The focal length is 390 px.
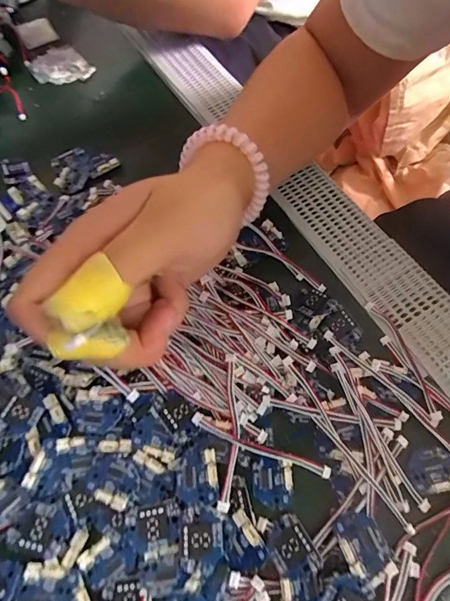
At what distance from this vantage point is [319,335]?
25.3cm

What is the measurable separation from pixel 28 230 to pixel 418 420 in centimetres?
30.2

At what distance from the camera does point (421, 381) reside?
0.23m

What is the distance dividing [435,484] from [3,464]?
24.3 centimetres

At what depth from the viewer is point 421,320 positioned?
9.94 inches

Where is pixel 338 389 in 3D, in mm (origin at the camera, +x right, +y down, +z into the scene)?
(71, 54, 238)

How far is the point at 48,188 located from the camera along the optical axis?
1.071ft

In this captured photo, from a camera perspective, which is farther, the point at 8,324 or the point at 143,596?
the point at 8,324

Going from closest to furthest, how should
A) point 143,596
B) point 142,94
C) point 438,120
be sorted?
point 143,596, point 142,94, point 438,120

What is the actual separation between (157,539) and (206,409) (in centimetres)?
6.8

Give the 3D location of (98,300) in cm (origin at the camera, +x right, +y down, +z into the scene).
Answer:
(-4.5, 0.0, 14.4)

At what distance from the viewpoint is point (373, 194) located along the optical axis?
103.0cm

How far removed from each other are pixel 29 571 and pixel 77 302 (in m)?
0.15

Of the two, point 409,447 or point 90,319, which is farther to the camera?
point 409,447

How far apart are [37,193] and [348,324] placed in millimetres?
264

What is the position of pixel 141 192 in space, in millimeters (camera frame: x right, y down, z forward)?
(-34, -44, 162)

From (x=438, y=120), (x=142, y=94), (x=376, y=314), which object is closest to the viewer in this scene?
(x=376, y=314)

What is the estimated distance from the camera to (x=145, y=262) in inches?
5.94

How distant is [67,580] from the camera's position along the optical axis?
0.671 ft

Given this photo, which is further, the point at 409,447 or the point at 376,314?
the point at 376,314

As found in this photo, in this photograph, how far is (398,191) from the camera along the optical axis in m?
1.02

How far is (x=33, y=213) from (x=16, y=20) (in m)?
0.28

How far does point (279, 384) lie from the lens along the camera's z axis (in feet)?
0.77
